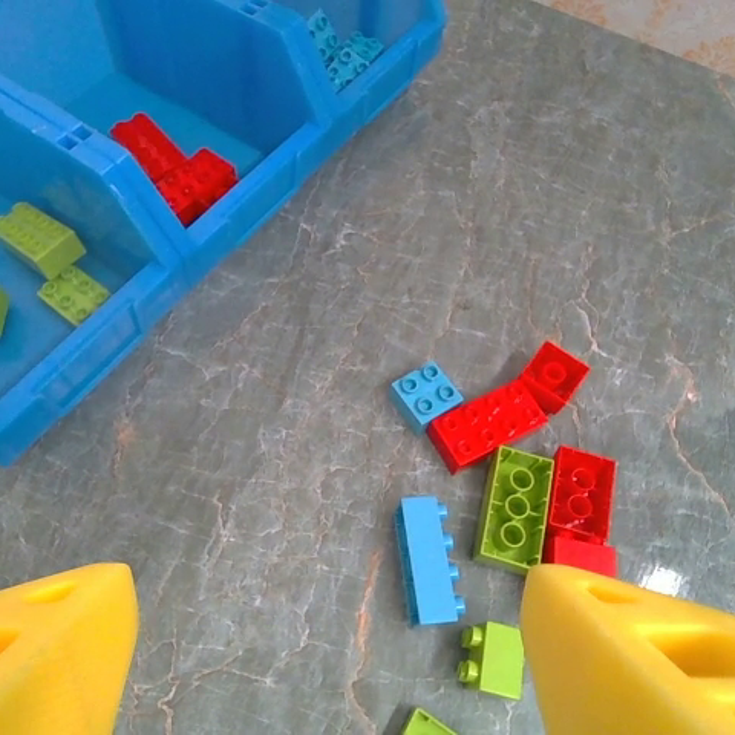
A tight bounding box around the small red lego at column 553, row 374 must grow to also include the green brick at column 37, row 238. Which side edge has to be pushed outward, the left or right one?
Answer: left
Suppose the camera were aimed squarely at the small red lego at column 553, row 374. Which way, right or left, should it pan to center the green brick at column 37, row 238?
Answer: left
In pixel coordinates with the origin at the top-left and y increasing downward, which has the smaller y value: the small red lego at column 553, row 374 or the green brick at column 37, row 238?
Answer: the green brick
